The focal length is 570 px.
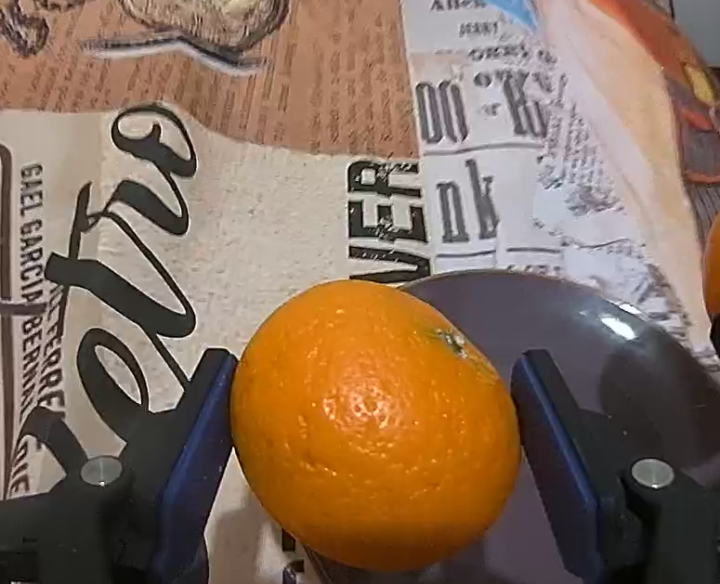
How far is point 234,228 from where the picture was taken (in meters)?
0.28

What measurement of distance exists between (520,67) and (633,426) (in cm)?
25.5

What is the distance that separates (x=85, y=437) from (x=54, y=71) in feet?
0.75

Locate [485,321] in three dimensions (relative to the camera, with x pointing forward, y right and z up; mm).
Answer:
(250, 55, -14)

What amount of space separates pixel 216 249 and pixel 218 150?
0.07m

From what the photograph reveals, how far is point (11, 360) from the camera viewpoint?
0.22 m

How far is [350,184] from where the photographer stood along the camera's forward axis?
30.9 centimetres

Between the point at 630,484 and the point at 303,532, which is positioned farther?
the point at 303,532

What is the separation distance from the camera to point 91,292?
0.722 ft

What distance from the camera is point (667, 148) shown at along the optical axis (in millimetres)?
333

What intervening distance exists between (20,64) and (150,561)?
0.34m

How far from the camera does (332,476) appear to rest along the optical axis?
0.301 feet

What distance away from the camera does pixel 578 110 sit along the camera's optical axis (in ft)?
1.15

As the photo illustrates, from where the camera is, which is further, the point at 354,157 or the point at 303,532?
the point at 354,157

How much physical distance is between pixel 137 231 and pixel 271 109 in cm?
12.8

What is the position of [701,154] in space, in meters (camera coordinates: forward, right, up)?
(0.336, 0.237, 0.089)

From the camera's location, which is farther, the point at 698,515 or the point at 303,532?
the point at 303,532

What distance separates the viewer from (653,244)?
29.4 centimetres

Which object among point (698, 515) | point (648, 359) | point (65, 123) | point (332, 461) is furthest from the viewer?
point (65, 123)

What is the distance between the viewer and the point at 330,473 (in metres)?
0.09

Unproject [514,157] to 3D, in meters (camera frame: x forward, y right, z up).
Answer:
(0.322, 0.091, 0.078)

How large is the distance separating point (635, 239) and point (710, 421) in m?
0.12

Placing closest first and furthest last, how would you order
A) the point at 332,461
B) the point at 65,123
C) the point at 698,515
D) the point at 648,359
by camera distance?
the point at 698,515
the point at 332,461
the point at 648,359
the point at 65,123
